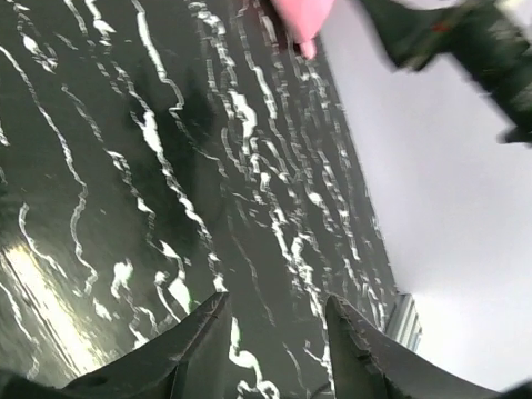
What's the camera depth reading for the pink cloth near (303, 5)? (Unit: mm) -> 474
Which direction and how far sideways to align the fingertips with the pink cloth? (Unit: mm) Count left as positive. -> -20
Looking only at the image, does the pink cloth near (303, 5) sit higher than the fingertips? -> yes
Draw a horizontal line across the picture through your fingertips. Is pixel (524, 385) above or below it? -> below
